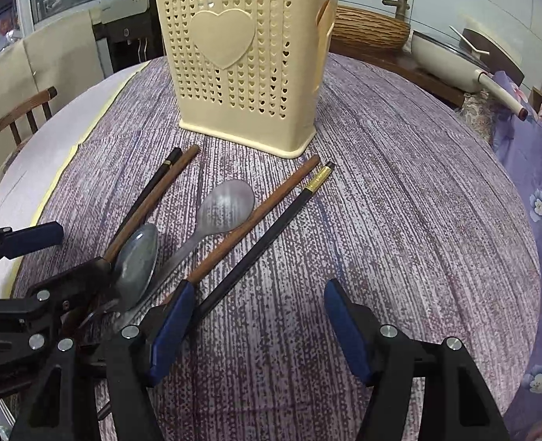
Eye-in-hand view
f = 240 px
From this vantage point, how far off is the metal spoon located at column 136, row 266 (centimetres)?
Answer: approximately 11.2 cm
The point at column 314, row 45 or the cream perforated utensil holder located at column 246, row 64, farther from camera?
Answer: the cream perforated utensil holder located at column 246, row 64
How distant is the metal spoon located at column 136, row 266 from the point at column 433, row 87 (centimetres)?
Answer: approximately 78.2 cm
Does the gap between the lens and the point at column 176, row 55 exceed 8 cm? True or false?
Answer: true
Seen from the camera, which is farther off, the translucent plastic spoon located at column 225, row 206 or the point at column 198, row 298?
Answer: the translucent plastic spoon located at column 225, row 206
dist the translucent plastic spoon located at column 225, row 206 to the point at column 322, row 157 (centimetres)?
Answer: approximately 10.2 cm
What depth does the camera see the point at column 322, row 157 at (centimetres)?
Answer: approximately 20.1 cm
